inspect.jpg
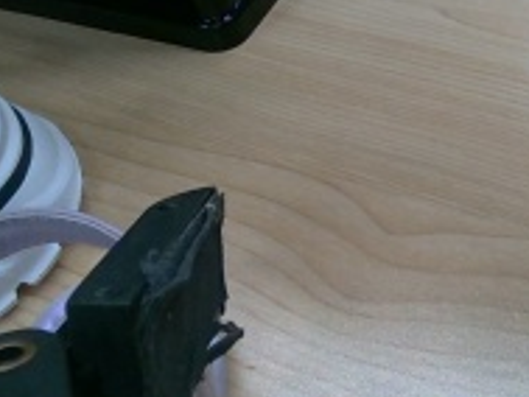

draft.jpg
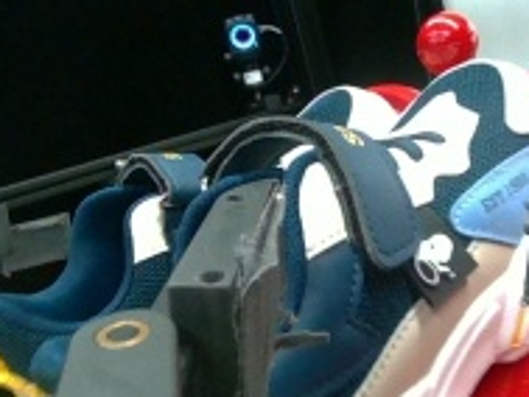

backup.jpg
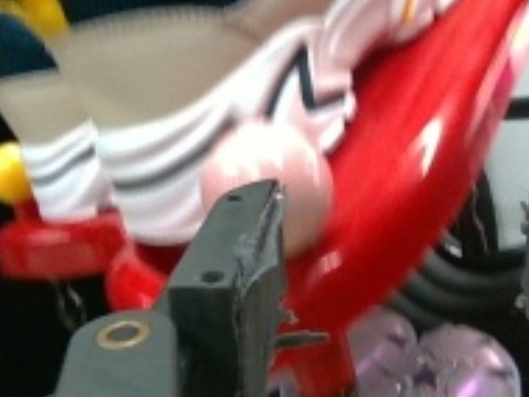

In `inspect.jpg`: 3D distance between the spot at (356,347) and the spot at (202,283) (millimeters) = 87
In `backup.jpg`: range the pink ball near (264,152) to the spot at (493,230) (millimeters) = 293
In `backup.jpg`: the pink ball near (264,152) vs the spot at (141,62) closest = pink ball near (264,152)
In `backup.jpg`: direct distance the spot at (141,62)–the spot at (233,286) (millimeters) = 130
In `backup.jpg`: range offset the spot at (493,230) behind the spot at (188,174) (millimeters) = 204
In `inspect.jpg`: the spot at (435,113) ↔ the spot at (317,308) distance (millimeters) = 84
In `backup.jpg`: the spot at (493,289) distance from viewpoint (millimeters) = 358
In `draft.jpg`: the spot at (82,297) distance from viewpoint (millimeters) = 253
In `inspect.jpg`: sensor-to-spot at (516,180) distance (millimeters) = 184
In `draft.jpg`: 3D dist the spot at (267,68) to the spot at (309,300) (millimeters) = 1342
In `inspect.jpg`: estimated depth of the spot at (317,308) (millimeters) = 174
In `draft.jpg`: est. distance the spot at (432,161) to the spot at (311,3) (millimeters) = 1377
